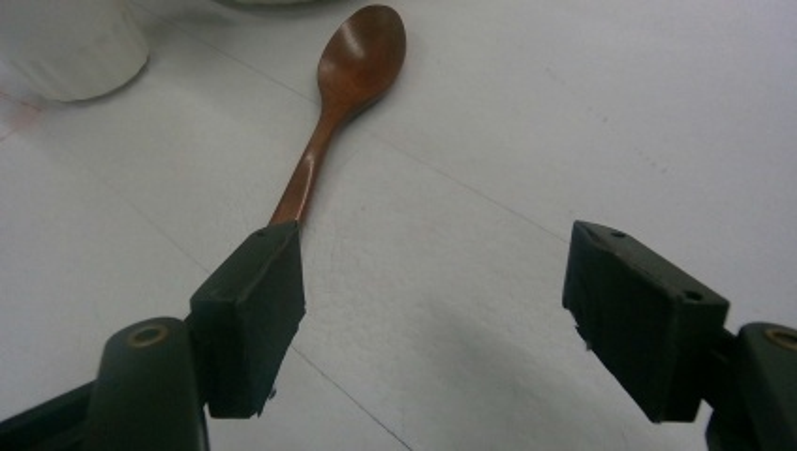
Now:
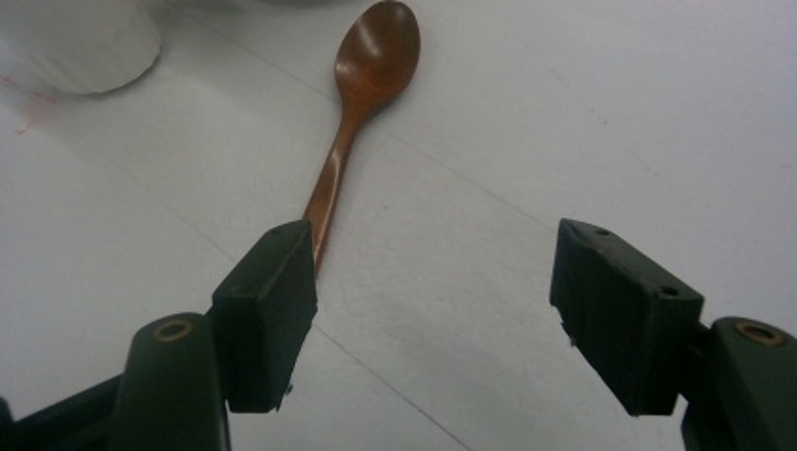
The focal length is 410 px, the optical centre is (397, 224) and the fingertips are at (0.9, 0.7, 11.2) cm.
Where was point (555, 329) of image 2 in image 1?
[550, 339]
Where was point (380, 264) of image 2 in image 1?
[354, 267]
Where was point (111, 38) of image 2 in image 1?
[92, 42]
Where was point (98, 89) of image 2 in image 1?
[81, 96]
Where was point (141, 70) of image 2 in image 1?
[126, 78]
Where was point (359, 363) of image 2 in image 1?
[324, 376]
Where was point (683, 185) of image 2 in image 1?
[694, 182]
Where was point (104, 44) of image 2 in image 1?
[84, 47]
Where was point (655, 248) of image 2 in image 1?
[665, 250]
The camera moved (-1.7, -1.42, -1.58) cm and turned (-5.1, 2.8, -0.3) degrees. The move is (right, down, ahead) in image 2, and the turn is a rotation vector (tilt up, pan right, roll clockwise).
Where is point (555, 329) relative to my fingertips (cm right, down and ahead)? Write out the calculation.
Same point in image 1: (550, 339)
Lens distortion: small
Corrected for the turn = (550, 339) rotated by (5.1, -2.8, 0.3) degrees = (524, 300)
Parallax in x = 524 - 555 = -31 px
Pixels from centre = 524 - 397 = 127 px
Depth = (focal length × move right - pixels from centre × move ahead) / parallax = (410 × (-1.7) - 127 × (-1.58)) / (-31) = (-697 - (-200.66)) / (-31) = -496.34 / (-31) = 16.0 cm
Right of the camera = (x - centre x) × depth / focal length = (555 - 397) × 16.0 / 410 = 6.2 cm
Down from the camera = (y - centre y) × depth / focal length = (329 - 224) × 16.0 / 410 = 4.1 cm
Offset = (right, down, depth) - fingertips = (6.2, 4.1, 16.0) - (0.9, 0.7, 11.2) = (5.3, 3.4, 4.8) cm
Would the fingertips close on that exact spot? no
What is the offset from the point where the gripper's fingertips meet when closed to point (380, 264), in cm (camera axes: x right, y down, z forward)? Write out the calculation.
Same point in image 1: (354, 267)
Lens distortion: small
Corrected for the turn = (354, 267) rotated by (5.1, -2.8, 0.3) degrees = (334, 230)
Parallax in x = 334 - 380 = -46 px
Pixels from centre = 334 - 397 = -63 px
Depth = (focal length × move right - pixels from centre × move ahead) / parallax = (410 × (-1.7) - (-63) × (-1.58)) / (-46) = (-697 - 99.54) / (-46) = -796.54 / (-46) = 17.3 cm
Right of the camera = (x - centre x) × depth / focal length = (380 - 397) × 17.3 / 410 = -0.7 cm
Down from the camera = (y - centre y) × depth / focal length = (264 - 224) × 17.3 / 410 = 1.7 cm
Offset = (right, down, depth) - fingertips = (-0.7, 1.7, 17.3) - (0.9, 0.7, 11.2) = (-1.6, 1.0, 6.1) cm
Would the fingertips close on that exact spot? no
